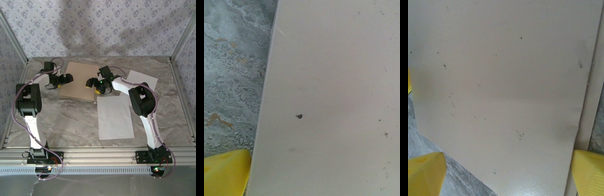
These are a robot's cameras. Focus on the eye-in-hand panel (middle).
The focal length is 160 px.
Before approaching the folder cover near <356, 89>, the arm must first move 1.0 in to the right and 0.7 in up.
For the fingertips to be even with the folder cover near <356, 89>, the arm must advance 2.3 in.
